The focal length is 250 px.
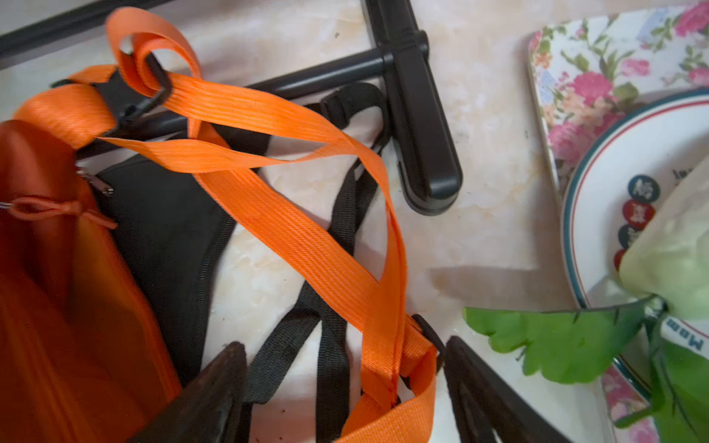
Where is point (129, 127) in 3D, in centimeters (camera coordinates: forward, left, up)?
(21.0, 18.2, 6.8)

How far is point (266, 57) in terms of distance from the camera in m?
0.262

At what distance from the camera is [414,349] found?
15.8 cm

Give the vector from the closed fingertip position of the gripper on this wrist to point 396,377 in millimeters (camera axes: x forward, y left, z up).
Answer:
(53, -30, -41)

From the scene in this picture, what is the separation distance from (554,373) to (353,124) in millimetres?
208

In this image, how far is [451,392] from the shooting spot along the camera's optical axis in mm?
95

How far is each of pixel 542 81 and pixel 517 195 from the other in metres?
0.095

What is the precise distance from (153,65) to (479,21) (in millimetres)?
273

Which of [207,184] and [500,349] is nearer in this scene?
[500,349]

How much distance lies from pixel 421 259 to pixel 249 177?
0.156 meters

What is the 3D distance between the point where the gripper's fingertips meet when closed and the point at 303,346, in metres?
0.110

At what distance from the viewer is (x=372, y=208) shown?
0.206 metres

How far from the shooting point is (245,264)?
0.211 meters

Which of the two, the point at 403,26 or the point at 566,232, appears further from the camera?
the point at 403,26

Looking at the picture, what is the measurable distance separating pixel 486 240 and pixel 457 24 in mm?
191

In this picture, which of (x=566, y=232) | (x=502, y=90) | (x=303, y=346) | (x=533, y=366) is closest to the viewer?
(x=533, y=366)

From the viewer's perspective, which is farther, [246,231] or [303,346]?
[246,231]

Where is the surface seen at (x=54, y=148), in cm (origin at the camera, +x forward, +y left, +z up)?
(18.8, 22.1, 4.6)

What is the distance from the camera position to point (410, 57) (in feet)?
0.617

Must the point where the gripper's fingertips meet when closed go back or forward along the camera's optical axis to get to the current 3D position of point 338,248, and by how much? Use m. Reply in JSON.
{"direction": "forward", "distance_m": 0.093}

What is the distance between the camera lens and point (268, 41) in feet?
0.874

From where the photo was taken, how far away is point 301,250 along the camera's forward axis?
0.192m

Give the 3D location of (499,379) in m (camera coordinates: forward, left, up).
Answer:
(0.073, -0.045, -0.045)

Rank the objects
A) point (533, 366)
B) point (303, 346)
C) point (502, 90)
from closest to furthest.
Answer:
point (533, 366)
point (303, 346)
point (502, 90)

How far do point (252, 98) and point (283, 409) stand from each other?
21.5cm

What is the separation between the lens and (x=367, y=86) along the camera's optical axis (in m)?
0.211

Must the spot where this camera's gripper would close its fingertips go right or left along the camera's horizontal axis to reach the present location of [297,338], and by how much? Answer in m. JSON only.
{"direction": "left", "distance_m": 0.037}
